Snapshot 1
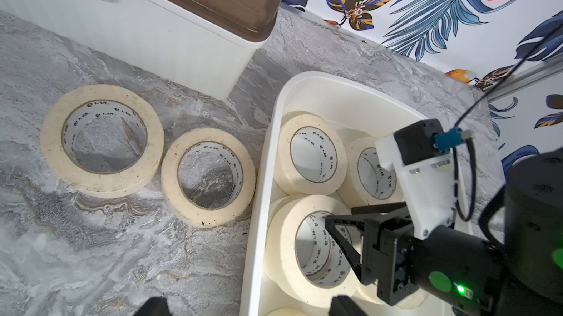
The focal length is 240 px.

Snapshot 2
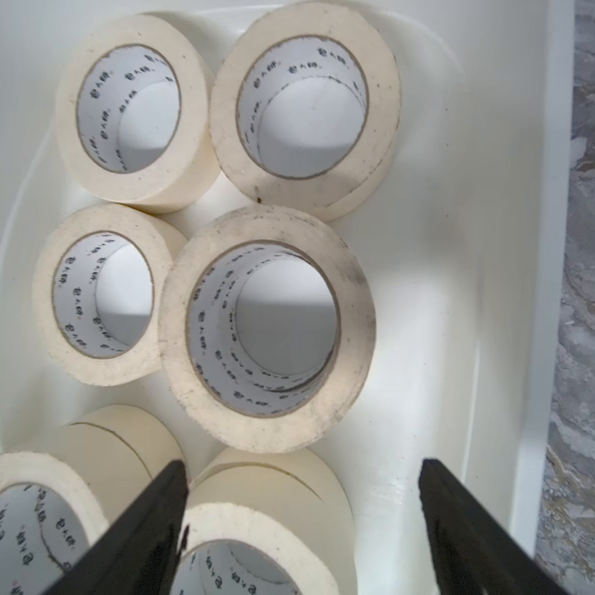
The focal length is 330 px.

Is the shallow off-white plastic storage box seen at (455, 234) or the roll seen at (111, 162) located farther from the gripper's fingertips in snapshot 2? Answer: the roll
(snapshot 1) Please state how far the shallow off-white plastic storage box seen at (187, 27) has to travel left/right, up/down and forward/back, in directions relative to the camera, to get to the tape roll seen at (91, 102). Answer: 11.1 centimeters to the left; 6.0 centimeters down; 2.7 centimeters forward
